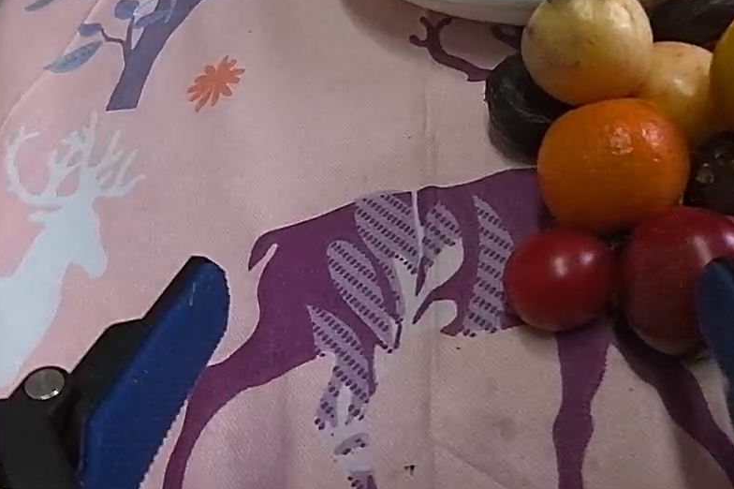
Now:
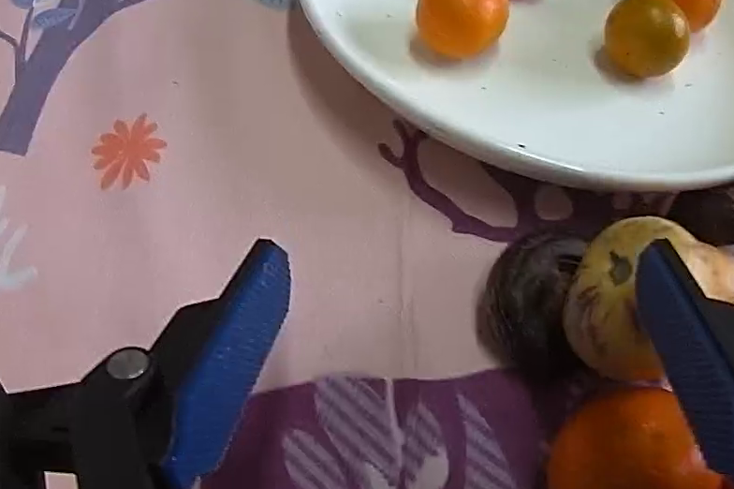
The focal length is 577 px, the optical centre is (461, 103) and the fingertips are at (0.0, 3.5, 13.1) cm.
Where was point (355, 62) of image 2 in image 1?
out of view
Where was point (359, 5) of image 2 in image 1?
out of view
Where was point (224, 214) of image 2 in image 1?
[290, 104]
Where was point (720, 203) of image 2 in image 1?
[684, 8]
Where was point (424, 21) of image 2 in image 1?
out of view
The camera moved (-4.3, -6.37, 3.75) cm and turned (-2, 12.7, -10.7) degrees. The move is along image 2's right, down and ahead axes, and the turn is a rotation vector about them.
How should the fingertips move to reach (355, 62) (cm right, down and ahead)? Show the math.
Match in image 1: out of view, so can't triangulate
Depth by eye ≈ 18.7 cm
Right of the camera = (x - centre x) * depth / focal length = (355 - 461) * 18.7 / 577 = -3.4 cm
Down from the camera = (y - centre y) * depth / focal length = (62 - 103) * 18.7 / 577 = -1.3 cm
Offset = (right, down, depth) - fingertips = (-3.4, -1.3, 18.7) - (0.0, 3.5, 13.1) = (-3.4, -4.8, 5.6) cm
If I closed now, would that point be between the fingertips? no
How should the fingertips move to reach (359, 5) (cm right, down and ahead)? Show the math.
Match in image 1: out of view, so can't triangulate
Depth by eye ≈ 24.8 cm
Right of the camera = (x - centre x) * depth / focal length = (359 - 461) * 24.8 / 577 = -4.4 cm
Down from the camera = (y - centre y) * depth / focal length = (5 - 103) * 24.8 / 577 = -4.2 cm
Offset = (right, down, depth) - fingertips = (-4.4, -4.2, 24.8) - (0.0, 3.5, 13.1) = (-4.4, -7.7, 11.7) cm
If I closed now, would that point be between the fingertips? no
